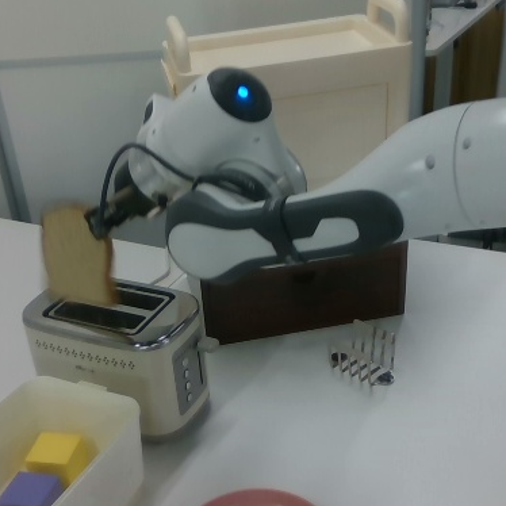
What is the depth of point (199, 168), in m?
0.878
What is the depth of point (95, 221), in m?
1.004
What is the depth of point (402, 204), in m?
0.709
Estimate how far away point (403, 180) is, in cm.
70.3
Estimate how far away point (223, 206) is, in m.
0.803
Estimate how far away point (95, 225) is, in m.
1.004
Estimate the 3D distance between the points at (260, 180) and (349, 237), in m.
0.148
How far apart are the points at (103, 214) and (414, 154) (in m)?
0.432
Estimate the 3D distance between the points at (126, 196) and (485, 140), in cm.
44.8
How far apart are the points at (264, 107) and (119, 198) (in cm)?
23.7
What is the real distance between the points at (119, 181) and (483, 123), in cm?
45.2
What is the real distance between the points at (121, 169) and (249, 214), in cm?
26.1
